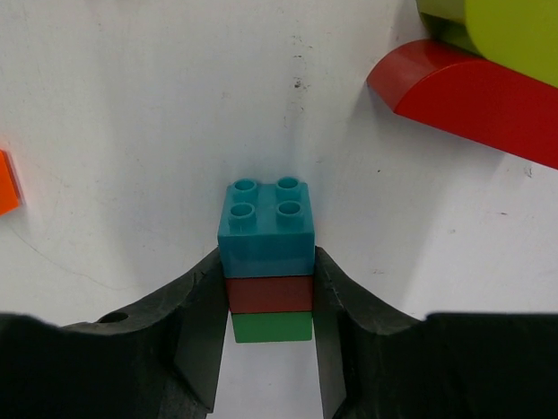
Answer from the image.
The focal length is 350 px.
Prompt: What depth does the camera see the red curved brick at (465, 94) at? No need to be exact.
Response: 9 centimetres, roughly.

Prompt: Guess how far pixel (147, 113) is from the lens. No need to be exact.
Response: Around 12 centimetres.

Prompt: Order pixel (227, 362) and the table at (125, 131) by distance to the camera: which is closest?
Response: The table at (125, 131), by the look of it.

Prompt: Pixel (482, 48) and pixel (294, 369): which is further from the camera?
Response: That would be pixel (294, 369).

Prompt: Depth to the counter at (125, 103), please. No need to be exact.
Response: 12 centimetres.

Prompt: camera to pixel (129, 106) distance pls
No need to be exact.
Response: Approximately 12 centimetres.

